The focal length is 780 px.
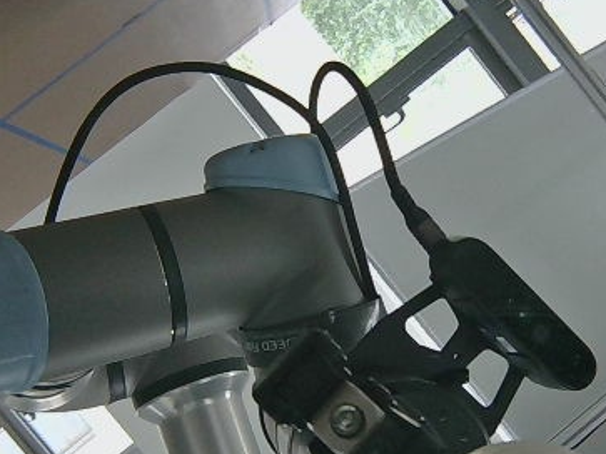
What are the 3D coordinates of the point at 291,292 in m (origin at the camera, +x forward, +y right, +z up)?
(0.445, -0.007, -0.038)

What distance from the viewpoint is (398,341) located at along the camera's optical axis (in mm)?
365

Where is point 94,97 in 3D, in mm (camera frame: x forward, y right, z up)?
(1134, -292, 181)

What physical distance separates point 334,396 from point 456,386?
118 mm

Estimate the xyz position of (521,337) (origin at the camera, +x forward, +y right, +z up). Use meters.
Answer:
(0.343, 0.099, -0.050)

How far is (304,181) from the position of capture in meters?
0.459

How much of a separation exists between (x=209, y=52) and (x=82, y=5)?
43.0 cm

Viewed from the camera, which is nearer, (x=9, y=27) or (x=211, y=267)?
(x=211, y=267)

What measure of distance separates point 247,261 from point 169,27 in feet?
2.430

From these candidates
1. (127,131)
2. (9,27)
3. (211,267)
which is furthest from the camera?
(127,131)

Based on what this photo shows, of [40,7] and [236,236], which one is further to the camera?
[40,7]

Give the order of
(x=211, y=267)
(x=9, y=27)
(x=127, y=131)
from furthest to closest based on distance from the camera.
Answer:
1. (x=127, y=131)
2. (x=9, y=27)
3. (x=211, y=267)

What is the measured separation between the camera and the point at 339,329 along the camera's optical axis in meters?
0.450

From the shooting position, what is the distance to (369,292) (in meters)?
0.470

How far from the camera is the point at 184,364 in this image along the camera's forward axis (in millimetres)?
656

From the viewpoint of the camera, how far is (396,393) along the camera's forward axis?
1.127 feet

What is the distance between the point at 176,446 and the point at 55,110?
1.919 feet

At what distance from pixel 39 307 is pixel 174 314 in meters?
0.068

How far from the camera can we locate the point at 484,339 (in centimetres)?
36.8

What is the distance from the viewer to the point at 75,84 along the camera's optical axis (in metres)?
1.048

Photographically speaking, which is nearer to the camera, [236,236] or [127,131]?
[236,236]

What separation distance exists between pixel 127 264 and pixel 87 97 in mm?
771

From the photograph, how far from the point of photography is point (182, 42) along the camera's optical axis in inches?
46.42
